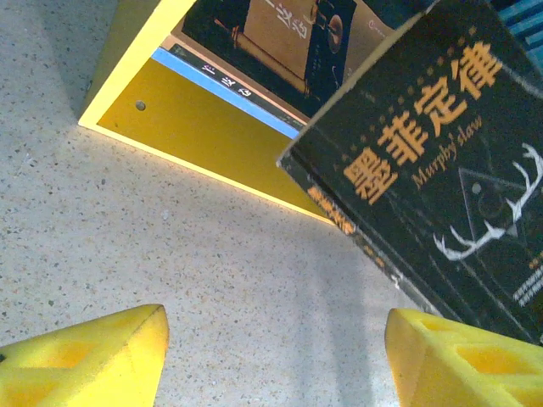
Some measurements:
Query: From the jaws, how far left or right is the book located at (455, 167) (cm)? Digits only. Use signs: + is right.
Result: +10.4
Query: Vertically, in the tool's frame, how far is it from the tool tip's line to the book located at (455, 167) (cm)? Digits only. Use signs: + is up.
Result: +0.4
